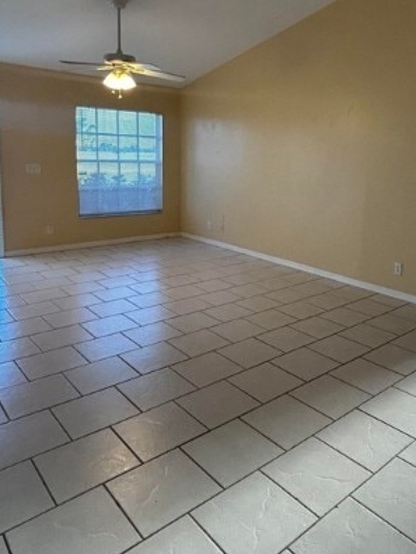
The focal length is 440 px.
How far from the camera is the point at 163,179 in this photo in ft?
23.4

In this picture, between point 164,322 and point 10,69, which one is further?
point 10,69

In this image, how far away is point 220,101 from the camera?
5978 millimetres

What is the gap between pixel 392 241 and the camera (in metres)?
4.09

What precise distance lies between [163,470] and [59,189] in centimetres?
498

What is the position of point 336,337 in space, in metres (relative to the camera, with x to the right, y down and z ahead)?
(1.00, 0.44, 3.34)

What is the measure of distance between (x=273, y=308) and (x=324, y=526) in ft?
7.73

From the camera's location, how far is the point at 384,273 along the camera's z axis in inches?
167

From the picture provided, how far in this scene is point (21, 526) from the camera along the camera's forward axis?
1.90 m

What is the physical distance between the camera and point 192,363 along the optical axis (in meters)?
3.06

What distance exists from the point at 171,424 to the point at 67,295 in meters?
2.45

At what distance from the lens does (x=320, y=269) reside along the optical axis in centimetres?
497

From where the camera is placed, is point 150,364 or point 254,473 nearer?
point 254,473

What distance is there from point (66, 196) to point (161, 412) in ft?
15.0

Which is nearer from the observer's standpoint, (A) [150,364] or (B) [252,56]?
(A) [150,364]

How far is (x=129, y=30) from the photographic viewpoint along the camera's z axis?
15.3 feet

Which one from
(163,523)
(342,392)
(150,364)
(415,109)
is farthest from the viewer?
(415,109)

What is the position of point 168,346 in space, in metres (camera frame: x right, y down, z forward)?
(-0.25, 0.46, 3.33)

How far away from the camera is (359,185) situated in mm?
4280

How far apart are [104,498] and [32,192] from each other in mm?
4909

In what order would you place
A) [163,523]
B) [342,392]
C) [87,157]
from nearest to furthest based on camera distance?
[163,523], [342,392], [87,157]

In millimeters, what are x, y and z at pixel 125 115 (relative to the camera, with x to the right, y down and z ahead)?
(-1205, -2471, 6555)

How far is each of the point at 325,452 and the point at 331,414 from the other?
30cm
